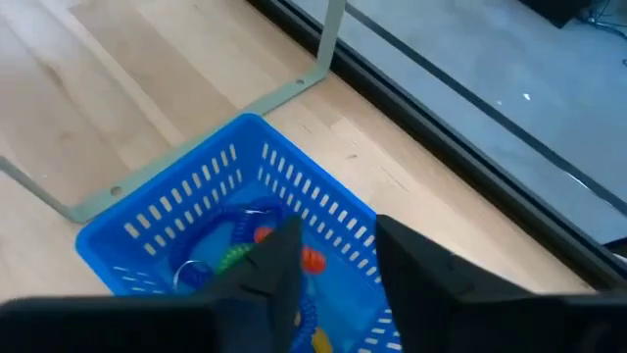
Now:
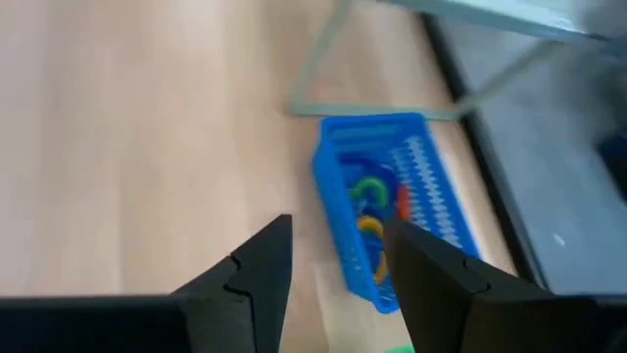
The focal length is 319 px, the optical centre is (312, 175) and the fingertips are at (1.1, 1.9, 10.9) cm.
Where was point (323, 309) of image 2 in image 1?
out of view
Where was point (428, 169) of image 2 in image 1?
[304, 179]
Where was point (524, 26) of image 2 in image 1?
out of view
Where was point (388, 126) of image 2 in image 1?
[224, 151]
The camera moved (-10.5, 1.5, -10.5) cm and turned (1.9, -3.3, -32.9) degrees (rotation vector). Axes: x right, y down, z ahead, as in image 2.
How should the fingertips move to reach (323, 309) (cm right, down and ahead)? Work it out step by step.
Match in image 1: out of view, so can't triangulate
Estimated depth ≈ 26.1 cm
Right of the camera = (x − centre x) × depth ÷ focal length = (323 − 312) × 26.1 ÷ 319 = 0.9 cm
Down from the camera = (y − centre y) × depth ÷ focal length = (309 − 175) × 26.1 ÷ 319 = 11.0 cm
From the fingertips = (right, down, depth) − fingertips = (0.9, 11.0, 26.1) − (1.1, 1.9, 10.9) = (-0.2, 9.1, 15.2) cm
Is that point where the fingertips would close? no
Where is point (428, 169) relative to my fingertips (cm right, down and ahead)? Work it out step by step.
Match in image 1: (304, 179)
Lens distortion: small
Corrected for the turn = (304, 179) rotated by (-1.9, 3.3, 32.9) degrees = (318, 189)
Parallax in x = 318 − 428 = -110 px
Pixels from centre = 318 − 312 = 6 px
Depth = (focal length × move right − pixels from centre × move ahead) ÷ parallax = (319 × (-10.5) − 6 × (-10.5)) ÷ (-110) = (-3349.5 − (-63)) ÷ (-110) = -3286.5 ÷ (-110) = 29.9 cm
Right of the camera = (x − centre x) × depth ÷ focal length = (428 − 312) × 29.9 ÷ 319 = 10.9 cm
Down from the camera = (y − centre y) × depth ÷ focal length = (169 − 175) × 29.9 ÷ 319 = -0.6 cm
From the fingertips = (right, down, depth) − fingertips = (10.9, -0.6, 29.9) − (1.1, 1.9, 10.9) = (9.8, -2.5, 19.0) cm
Is that point where the fingertips would close? no
